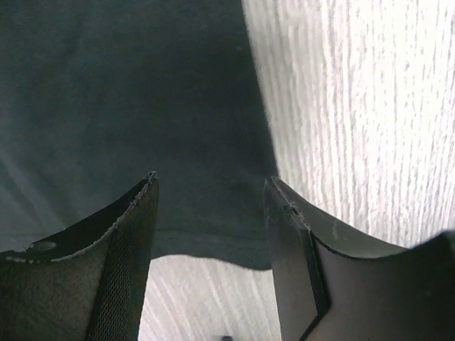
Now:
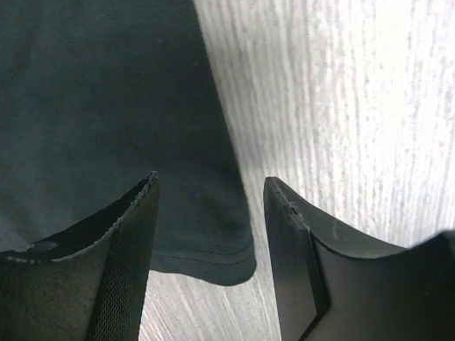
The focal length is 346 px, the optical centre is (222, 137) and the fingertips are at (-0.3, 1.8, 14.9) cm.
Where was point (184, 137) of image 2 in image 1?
[222, 122]
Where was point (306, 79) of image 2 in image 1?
[345, 64]
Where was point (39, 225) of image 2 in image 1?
[77, 209]
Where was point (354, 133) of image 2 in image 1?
[391, 120]
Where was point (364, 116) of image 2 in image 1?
[402, 102]
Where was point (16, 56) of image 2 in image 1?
[65, 42]
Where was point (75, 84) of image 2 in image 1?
[120, 70]
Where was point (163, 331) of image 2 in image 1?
[190, 318]
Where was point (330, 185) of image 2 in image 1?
[365, 172]
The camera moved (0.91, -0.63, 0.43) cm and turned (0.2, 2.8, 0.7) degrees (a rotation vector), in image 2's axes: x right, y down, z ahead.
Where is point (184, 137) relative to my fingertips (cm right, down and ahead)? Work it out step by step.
In image 1: (222, 122)
Lens distortion: small
With the camera's turn undone = (222, 122) rotated by (-0.2, -2.8, -0.7) degrees = (205, 123)
Shift in x = 205 - 184 = 21 px
Pixels from centre = 205 - 222 = -17 px
Depth = (focal length · move right - pixels from centre · move ahead) / shift = (346 · 0.91 - (-17) · 0.43) / 21 = (314.86 - (-7.31)) / 21 = 322.17 / 21 = 15.3 cm
Right of the camera = (x - centre x) · depth / focal length = (184 - 222) · 15.3 / 346 = -1.7 cm
Down from the camera = (y - centre y) · depth / focal length = (137 - 137) · 15.3 / 346 = 0.0 cm
From the fingertips = (right, down, depth) - fingertips = (-1.7, 0.0, 15.3) - (-0.3, 1.8, 14.9) = (-1.4, -1.8, 0.4) cm
Would closing now pinch that exact spot? no
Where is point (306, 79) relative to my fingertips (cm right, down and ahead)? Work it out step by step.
In image 1: (345, 64)
Lens distortion: small
With the camera's turn undone = (345, 64) rotated by (-0.2, -2.8, -0.7) degrees = (325, 65)
Shift in x = 325 - 306 = 19 px
Pixels from centre = 325 - 222 = 103 px
Depth = (focal length · move right - pixels from centre · move ahead) / shift = (346 · 0.91 - 103 · 0.43) / 19 = (314.86 - 44.29) / 19 = 270.57 / 19 = 14.2 cm
Right of the camera = (x - centre x) · depth / focal length = (306 - 222) · 14.2 / 346 = 3.4 cm
Down from the camera = (y - centre y) · depth / focal length = (79 - 137) · 14.2 / 346 = -2.4 cm
From the fingertips = (right, down, depth) - fingertips = (3.4, -2.4, 14.2) - (-0.3, 1.8, 14.9) = (3.7, -4.2, -0.7) cm
Would closing now pinch that exact spot? no
